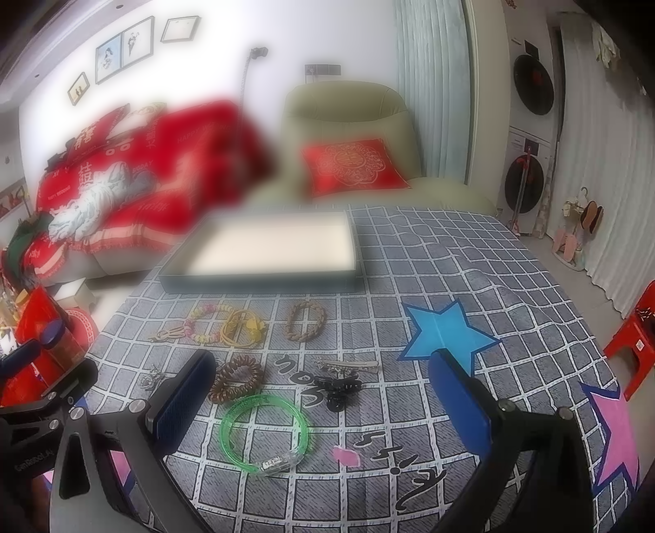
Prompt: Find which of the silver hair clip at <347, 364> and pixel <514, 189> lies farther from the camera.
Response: Pixel <514, 189>

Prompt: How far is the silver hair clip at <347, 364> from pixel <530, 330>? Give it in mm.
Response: 255 mm

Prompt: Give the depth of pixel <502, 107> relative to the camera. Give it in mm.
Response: 826 mm

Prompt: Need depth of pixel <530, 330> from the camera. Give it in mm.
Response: 245 mm

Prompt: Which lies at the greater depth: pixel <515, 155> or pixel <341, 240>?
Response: Pixel <515, 155>

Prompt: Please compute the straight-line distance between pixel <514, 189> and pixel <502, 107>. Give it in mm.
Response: 662 mm

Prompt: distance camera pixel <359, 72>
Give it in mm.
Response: 1353 mm

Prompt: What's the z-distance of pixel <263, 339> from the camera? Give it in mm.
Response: 269 mm

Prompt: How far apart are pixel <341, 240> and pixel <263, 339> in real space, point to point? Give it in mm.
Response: 237 mm

